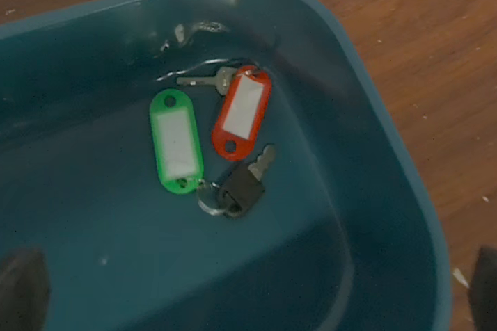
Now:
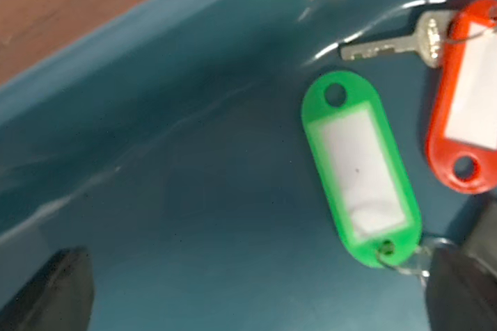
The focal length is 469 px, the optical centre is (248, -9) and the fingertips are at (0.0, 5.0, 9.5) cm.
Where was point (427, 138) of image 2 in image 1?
[213, 129]
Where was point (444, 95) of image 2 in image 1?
[224, 109]
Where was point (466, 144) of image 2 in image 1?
[232, 134]
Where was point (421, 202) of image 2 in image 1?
[205, 163]
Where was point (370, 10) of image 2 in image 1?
[192, 59]
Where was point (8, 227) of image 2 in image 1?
out of view
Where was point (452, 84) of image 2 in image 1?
[229, 104]
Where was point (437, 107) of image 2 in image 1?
[220, 114]
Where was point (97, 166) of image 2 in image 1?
[21, 117]
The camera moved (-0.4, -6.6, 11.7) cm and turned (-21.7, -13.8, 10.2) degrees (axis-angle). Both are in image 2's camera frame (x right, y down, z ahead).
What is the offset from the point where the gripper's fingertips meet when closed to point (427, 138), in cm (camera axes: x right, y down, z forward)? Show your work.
Match in image 1: (213, 129)
Lens distortion: small
With the camera's turn undone = (213, 129) rotated by (21.7, 13.8, -10.2) degrees = (336, -58)
Shift in y = -58 - 138 = -196 px
Pixels from centre = -58 - (-9) = -49 px
Depth = (focal length × move down - pixels from centre × move ahead) / shift = (469 × (-6.6) - (-49) × 11.7) / (-196) = (-3095.4 - (-573.3)) / (-196) = -2522.1 / (-196) = 12.9 cm
Right of the camera ≈ 4.9 cm
Down from the camera ≈ 3.8 cm
From the fingertips = (right, down, depth) - fingertips = (4.9, 3.8, 12.9) - (0.0, 5.0, 9.5) = (4.9, -1.2, 3.4) cm
Between the fingers? no
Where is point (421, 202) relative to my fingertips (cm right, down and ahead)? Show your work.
Match in image 1: (205, 163)
Lens distortion: small
With the camera's turn undone = (205, 163) rotated by (21.7, 13.8, -10.2) degrees = (333, -26)
Shift in y = -26 - 202 = -228 px
Pixels from centre = -26 - (-9) = -17 px
Depth = (focal length × move down - pixels from centre × move ahead) / shift = (469 × (-6.6) - (-17) × 11.7) / (-228) = (-3095.4 - (-198.9)) / (-228) = -2896.5 / (-228) = 12.7 cm
Right of the camera ≈ 4.7 cm
Down from the camera ≈ 5.3 cm
From the fingertips = (right, down, depth) - fingertips = (4.7, 5.3, 12.7) - (0.0, 5.0, 9.5) = (4.7, 0.3, 3.2) cm
Between the fingers? no
